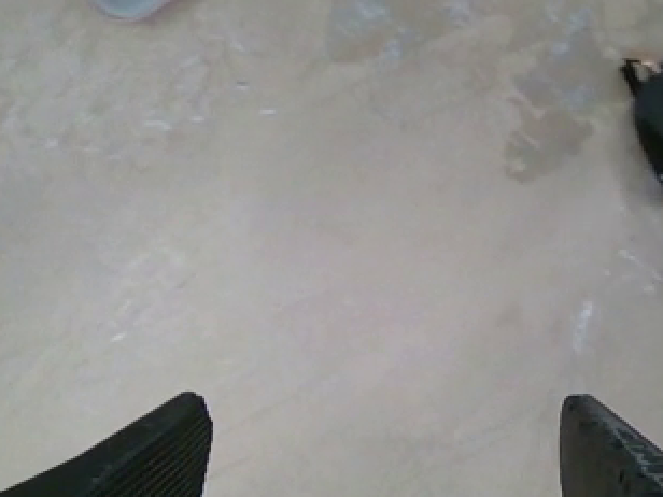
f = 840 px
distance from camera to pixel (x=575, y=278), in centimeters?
around 33.4 cm
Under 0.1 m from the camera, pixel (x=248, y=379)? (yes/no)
no
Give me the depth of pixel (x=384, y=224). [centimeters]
around 32.8 cm
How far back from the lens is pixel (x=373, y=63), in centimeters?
around 31.7 cm
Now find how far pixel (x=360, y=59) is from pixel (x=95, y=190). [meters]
around 0.110 m
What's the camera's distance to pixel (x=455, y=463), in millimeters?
around 348 mm
